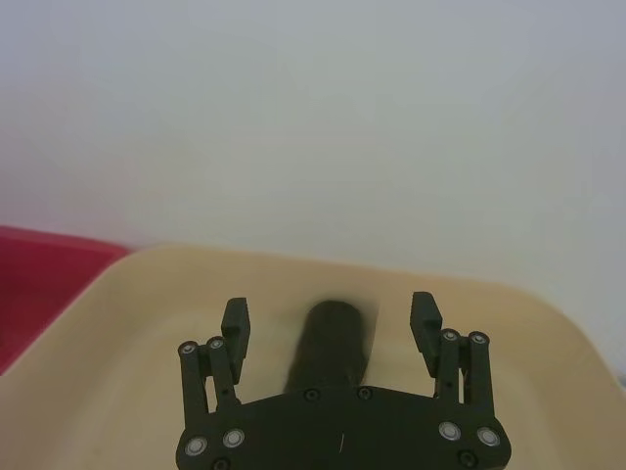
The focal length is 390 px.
Seen from the camera, the spot at pixel (x=20, y=104) lies at a depth of 27.7 centimetres.
Seen from the camera, the spot at pixel (x=497, y=98) lies at a depth of 22.7 centimetres.
Seen from the camera, the spot at pixel (x=571, y=434) lies at a depth of 27.0 centimetres.
Seen from the camera, the spot at pixel (x=31, y=34) lies at a depth of 24.9 centimetres.
